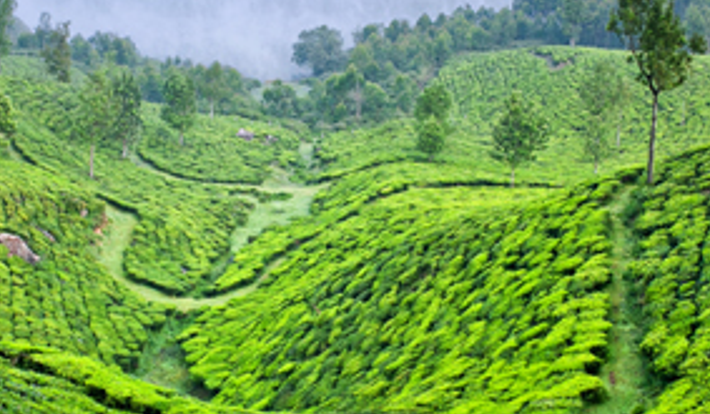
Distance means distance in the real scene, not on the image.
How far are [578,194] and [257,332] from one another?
3101 centimetres

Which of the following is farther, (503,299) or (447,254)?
(447,254)

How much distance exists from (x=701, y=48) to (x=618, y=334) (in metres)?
23.4

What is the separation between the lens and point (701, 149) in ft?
217

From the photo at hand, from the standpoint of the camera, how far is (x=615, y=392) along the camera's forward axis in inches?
1612

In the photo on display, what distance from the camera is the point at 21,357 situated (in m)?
46.8

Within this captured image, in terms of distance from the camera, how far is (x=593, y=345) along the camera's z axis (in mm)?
43441

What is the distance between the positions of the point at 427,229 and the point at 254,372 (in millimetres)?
22527

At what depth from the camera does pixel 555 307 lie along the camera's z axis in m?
49.0

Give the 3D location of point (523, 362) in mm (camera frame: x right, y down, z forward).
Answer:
(9088, 8451, 44942)

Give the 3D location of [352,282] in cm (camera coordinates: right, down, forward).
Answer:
(-32, 682, 7391)

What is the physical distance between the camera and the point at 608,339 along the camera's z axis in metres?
44.9

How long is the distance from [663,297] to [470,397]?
40.6 ft

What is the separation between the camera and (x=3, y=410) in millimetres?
35399

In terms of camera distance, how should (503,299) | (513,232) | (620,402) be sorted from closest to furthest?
(620,402) < (503,299) < (513,232)

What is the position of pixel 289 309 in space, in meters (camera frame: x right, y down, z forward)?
(-6.18, 9.59, 75.65)

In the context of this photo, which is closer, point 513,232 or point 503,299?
point 503,299

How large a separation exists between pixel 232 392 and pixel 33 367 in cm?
2077

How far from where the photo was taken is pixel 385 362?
185 ft

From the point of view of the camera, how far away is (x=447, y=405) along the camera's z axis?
1754 inches

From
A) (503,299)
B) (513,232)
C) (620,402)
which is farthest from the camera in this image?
(513,232)

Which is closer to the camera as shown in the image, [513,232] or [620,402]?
[620,402]

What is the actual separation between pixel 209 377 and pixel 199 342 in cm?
968
